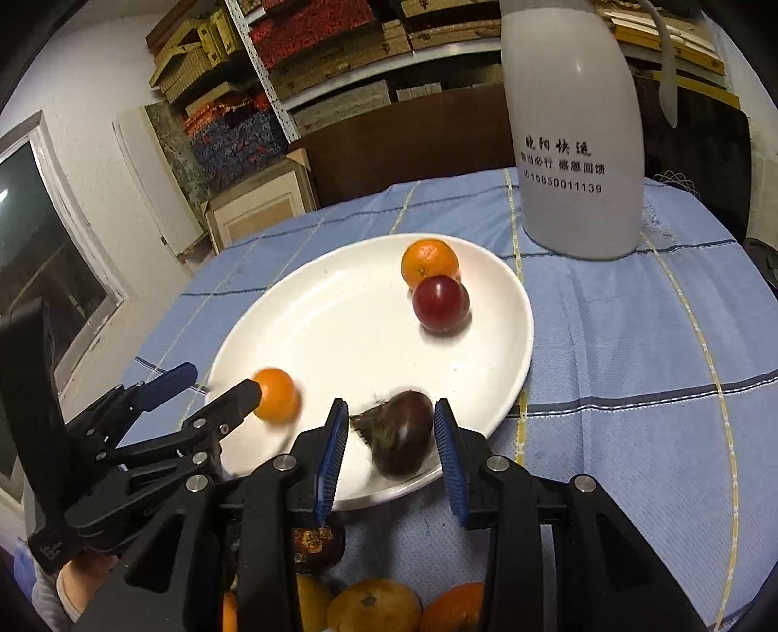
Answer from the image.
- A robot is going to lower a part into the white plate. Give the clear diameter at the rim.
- 24.6 centimeters.
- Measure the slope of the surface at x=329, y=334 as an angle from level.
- 1°.
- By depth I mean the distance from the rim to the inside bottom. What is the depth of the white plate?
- 3.3 centimeters.
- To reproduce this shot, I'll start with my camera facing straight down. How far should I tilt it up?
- 50°.
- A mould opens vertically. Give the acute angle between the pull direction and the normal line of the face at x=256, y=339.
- 42°.
